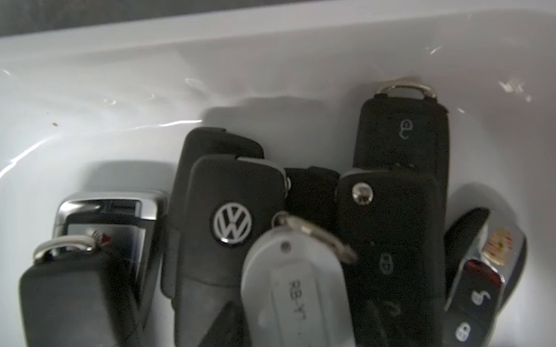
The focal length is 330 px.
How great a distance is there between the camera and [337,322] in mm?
87

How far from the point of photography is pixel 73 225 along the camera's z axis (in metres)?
0.130

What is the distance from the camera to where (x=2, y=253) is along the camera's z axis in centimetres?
15.1

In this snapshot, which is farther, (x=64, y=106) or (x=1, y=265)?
(x=1, y=265)

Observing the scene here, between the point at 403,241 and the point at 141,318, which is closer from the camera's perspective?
the point at 403,241

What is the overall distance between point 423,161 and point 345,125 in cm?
3.5

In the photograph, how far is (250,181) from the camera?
0.109 meters

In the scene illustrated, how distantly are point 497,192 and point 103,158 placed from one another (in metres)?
0.166

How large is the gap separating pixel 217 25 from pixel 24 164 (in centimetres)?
12.2

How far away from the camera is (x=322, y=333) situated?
0.282ft

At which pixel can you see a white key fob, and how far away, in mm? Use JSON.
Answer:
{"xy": [297, 314], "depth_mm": 86}

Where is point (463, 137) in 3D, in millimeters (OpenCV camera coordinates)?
(78, -15, 133)

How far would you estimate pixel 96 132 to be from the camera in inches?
5.45

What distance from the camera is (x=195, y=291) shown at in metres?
0.111

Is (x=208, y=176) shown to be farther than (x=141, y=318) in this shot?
No

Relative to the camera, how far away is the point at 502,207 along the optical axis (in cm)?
13.5

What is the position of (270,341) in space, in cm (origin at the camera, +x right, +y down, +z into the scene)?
(-0.2, 3.9, 8.8)
